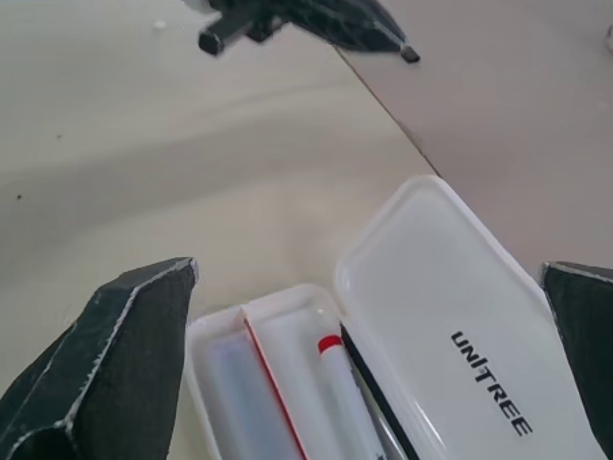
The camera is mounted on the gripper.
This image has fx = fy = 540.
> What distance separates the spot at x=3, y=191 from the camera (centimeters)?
36.9 centimeters.
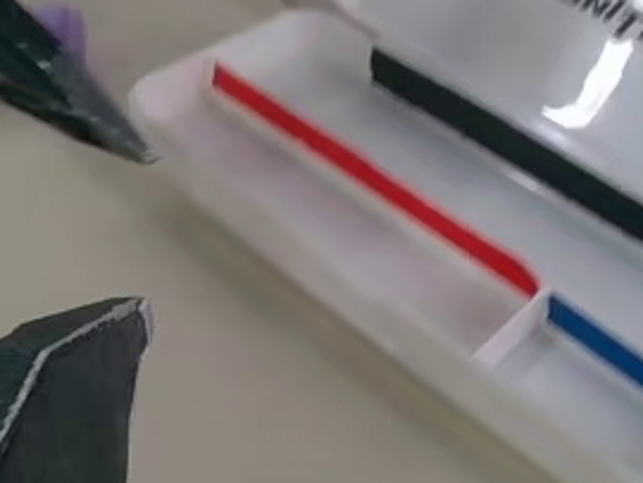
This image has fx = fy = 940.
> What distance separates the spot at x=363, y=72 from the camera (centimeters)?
32.4 centimeters.
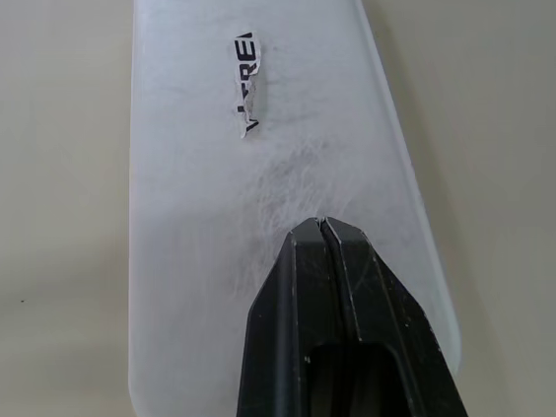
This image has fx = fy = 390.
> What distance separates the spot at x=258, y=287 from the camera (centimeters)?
9.5 centimeters.
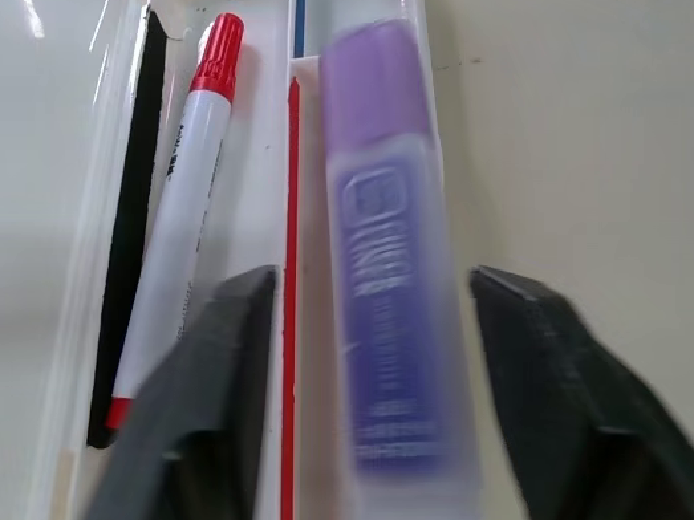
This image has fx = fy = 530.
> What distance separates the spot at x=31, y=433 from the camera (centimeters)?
12.0 centimeters.
